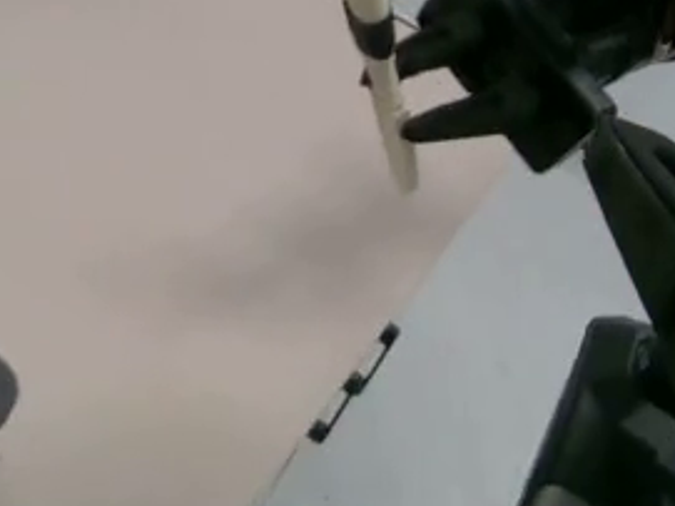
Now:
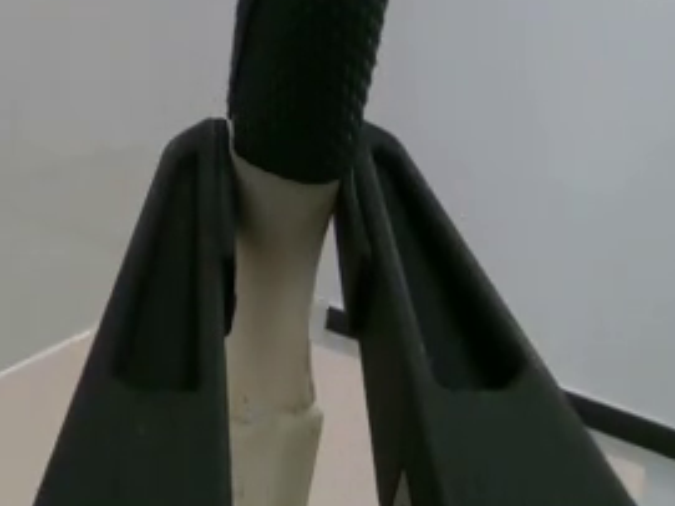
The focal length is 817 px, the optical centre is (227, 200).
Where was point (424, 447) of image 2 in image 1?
on the gripper
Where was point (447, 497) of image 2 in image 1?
on the gripper
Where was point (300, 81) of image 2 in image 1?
moved
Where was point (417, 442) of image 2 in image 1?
on the gripper
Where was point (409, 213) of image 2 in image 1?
on the gripper
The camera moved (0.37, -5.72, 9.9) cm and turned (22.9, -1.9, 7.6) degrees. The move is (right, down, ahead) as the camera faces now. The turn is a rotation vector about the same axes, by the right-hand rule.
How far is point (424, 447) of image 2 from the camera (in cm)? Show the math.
Match in image 1: it moves with the camera, so can't triangulate
Depth by eye ~ 7.3 cm
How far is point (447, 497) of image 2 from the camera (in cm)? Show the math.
Match in image 1: it moves with the camera, so can't triangulate
Depth by eye ~ 6.8 cm
